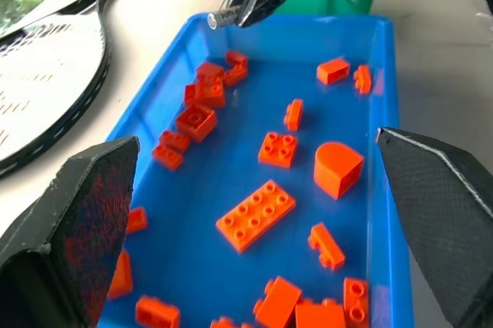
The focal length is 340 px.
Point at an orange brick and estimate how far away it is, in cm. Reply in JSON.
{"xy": [263, 209], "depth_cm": 26.1}
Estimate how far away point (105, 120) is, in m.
0.380
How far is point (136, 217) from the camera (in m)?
0.276
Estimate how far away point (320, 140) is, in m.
0.309
